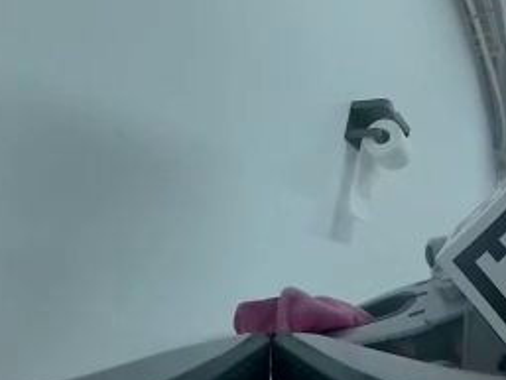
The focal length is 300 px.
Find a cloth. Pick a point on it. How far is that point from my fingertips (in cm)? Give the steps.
Where the fingertips would meet: at (287, 324), depth ≈ 11.0 cm
Cloth: at (300, 316), depth ≈ 21.0 cm
Ahead = object depth - fingertip depth = 21.0 - 11.0 = 10.0 cm
Right of the fingertips ≈ 1.7 cm
Down from the fingertips ≈ 4.2 cm
Distance = sqrt(ahead^2 + right^2 + down^2) = sqrt(10.0^2 + 1.7^2 + 4.2^2) = 11.0 cm
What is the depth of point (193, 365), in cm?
8.2
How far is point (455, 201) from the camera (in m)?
1.622
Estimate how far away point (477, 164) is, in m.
2.175
